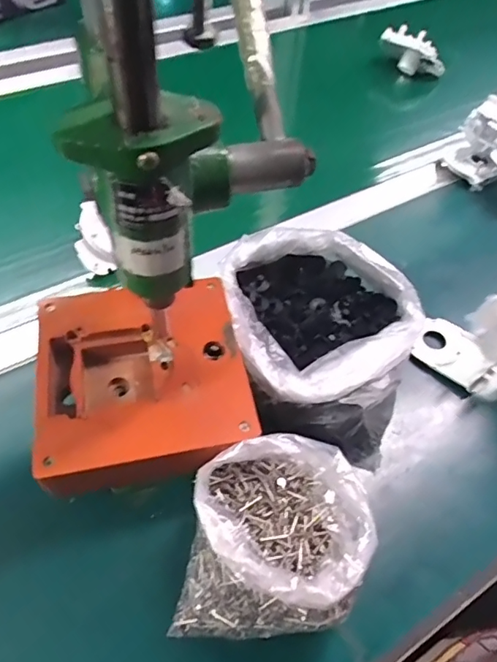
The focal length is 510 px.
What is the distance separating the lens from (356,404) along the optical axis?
409mm

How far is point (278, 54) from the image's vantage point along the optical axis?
1.013m

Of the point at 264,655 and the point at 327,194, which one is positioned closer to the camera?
the point at 264,655

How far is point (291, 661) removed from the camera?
0.341 meters

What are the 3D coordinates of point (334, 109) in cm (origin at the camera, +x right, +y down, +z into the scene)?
(16.5, -42.7, 98.3)

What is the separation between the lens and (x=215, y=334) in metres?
0.398

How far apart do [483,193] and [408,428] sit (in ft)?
1.119

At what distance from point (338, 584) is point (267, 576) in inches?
1.61

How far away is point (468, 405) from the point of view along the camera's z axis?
1.493 feet

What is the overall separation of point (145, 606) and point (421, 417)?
268 mm

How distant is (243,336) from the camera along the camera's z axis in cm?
41.8

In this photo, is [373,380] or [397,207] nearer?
[373,380]

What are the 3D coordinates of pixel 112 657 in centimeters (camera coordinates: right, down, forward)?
(-9.2, 22.0, 34.4)

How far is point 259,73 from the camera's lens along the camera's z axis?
287 millimetres

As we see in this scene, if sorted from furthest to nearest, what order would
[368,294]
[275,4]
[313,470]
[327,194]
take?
[327,194] > [275,4] > [368,294] > [313,470]

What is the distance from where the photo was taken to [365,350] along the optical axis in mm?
427

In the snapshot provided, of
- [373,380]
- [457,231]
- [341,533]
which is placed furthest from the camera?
[457,231]

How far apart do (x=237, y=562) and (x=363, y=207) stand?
0.630 metres

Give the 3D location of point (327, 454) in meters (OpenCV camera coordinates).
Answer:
(0.054, 0.085, 0.354)

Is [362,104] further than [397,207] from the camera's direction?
Yes

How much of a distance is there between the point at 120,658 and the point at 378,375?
28.0 cm

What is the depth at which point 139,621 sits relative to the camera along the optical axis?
355 millimetres

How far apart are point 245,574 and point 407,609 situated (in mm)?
142
